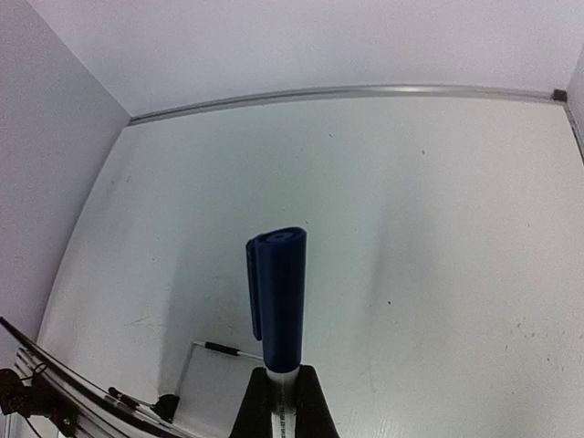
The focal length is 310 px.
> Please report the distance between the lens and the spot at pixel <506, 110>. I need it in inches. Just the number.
17.9
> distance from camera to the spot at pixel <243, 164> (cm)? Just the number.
58.8
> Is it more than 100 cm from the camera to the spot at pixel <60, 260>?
No.
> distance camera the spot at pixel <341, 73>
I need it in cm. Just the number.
59.6
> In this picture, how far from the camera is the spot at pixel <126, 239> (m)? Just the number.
0.608
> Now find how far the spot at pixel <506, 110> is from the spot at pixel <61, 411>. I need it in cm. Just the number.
104.4
